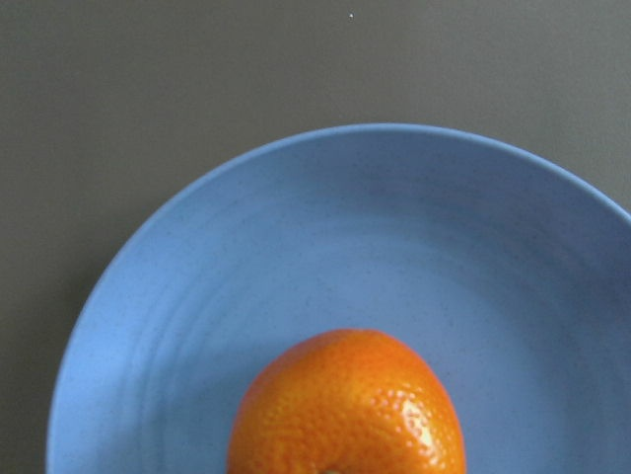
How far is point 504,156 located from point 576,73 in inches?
2.11

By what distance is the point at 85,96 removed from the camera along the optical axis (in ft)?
0.66

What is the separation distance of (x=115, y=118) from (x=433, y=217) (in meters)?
0.14

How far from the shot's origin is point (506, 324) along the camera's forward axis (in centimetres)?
17.2

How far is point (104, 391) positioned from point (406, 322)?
115 mm

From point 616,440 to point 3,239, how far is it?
26.2 cm

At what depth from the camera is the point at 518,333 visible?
0.17 m

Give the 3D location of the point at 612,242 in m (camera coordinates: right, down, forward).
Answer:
(0.102, 0.002, 0.157)

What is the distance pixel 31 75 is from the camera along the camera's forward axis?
0.678 ft

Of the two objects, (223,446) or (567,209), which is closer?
(567,209)

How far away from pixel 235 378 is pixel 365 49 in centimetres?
14.4

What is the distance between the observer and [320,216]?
0.581ft

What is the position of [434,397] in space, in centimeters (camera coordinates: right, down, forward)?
(3.5, 4.8, 13.5)

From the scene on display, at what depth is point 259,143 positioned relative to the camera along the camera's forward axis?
19.0cm

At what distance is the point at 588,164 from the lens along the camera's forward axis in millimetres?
173

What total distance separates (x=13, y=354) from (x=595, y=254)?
24.0 centimetres

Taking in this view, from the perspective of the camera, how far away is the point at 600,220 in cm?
15.6

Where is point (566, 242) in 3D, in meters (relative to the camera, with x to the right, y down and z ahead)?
(0.090, 0.002, 0.163)

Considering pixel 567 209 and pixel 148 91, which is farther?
pixel 148 91

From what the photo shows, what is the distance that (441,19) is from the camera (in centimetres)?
18.4
